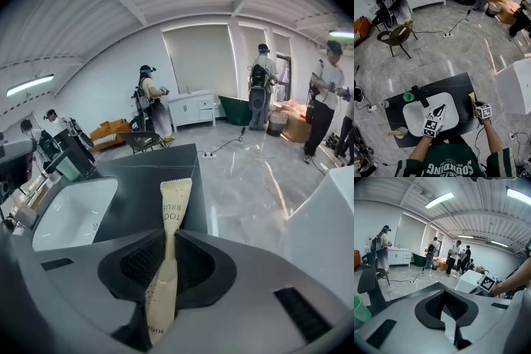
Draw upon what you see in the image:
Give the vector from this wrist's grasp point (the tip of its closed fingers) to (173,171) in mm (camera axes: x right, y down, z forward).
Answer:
(3, -67, 122)

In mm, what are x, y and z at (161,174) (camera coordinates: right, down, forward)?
(-34, -5, 228)

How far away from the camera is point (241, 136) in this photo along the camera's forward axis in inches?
67.79

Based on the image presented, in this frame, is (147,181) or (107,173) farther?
(107,173)

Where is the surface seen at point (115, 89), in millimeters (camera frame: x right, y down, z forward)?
(-1610, -2348, 2013)

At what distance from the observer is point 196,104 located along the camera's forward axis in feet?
6.440

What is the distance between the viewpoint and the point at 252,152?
135.8 centimetres

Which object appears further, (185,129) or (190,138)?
(185,129)

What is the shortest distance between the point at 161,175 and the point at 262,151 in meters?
1.785

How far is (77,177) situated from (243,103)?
8.784 feet

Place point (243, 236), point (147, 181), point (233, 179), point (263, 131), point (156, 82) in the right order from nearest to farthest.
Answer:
point (147, 181)
point (243, 236)
point (233, 179)
point (263, 131)
point (156, 82)

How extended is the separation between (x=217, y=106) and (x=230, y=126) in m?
0.613

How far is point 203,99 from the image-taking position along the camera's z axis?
187.7 cm

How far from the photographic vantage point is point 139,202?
0.189 meters

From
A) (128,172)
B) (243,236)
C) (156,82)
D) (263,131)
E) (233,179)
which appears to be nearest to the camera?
(128,172)

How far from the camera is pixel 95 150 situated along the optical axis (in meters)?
2.810

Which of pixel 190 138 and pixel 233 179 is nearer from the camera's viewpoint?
pixel 233 179

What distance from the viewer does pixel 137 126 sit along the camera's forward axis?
216.5 cm

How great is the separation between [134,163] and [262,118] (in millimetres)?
2567

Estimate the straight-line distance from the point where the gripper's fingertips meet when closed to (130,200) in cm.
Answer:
12.0

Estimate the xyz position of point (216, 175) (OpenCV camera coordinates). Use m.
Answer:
(0.476, -0.021, 1.211)

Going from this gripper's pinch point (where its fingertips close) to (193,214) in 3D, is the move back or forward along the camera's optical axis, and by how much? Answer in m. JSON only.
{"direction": "forward", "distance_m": 0.048}

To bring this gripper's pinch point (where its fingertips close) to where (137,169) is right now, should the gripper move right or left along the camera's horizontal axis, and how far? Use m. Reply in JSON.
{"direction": "left", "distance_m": 0.094}

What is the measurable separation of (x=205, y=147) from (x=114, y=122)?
2721mm

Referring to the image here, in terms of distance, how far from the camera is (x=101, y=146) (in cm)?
265.9

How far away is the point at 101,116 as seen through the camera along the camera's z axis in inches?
98.37

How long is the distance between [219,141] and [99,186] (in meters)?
1.880
